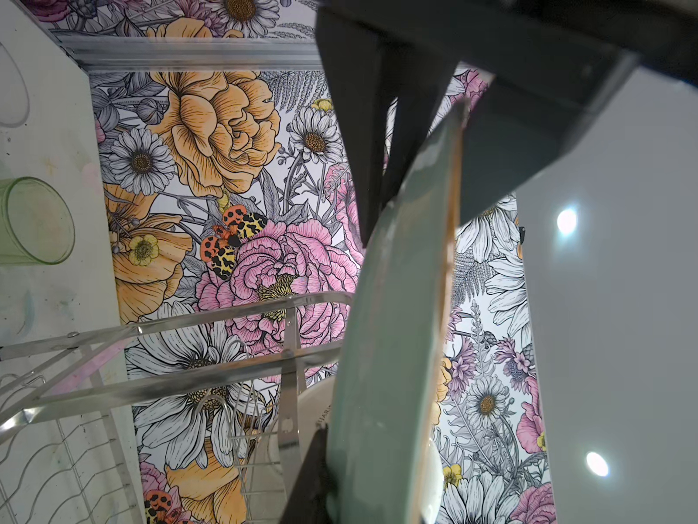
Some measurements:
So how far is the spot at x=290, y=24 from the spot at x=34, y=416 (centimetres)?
69.1 centimetres.
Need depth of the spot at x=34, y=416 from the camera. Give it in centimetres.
19.4 centimetres.
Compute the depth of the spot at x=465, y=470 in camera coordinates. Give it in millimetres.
704 millimetres.
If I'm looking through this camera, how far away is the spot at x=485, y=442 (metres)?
0.720 metres.
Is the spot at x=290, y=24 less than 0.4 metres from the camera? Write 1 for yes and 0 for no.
0
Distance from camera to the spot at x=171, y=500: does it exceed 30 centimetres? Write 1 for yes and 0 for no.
1
